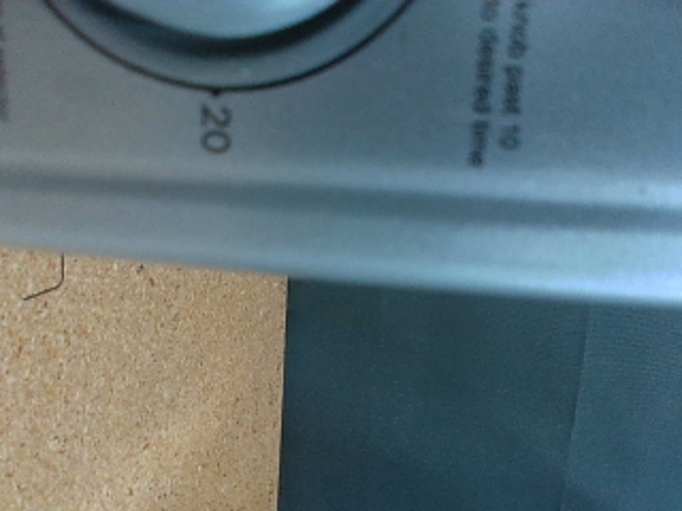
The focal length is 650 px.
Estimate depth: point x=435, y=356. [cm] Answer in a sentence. Measured from the camera, point x=435, y=356 is 42.1 cm away.
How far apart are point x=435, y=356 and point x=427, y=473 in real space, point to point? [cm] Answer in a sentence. The Euclidean distance from point x=435, y=356 to point x=427, y=473 measures 8.4 cm.
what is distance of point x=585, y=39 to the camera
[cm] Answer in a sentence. The distance from the camera to point x=585, y=39 comes out to 5.3 cm.
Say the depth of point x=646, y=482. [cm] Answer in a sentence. The distance from the camera to point x=646, y=482 is 40.4 cm.
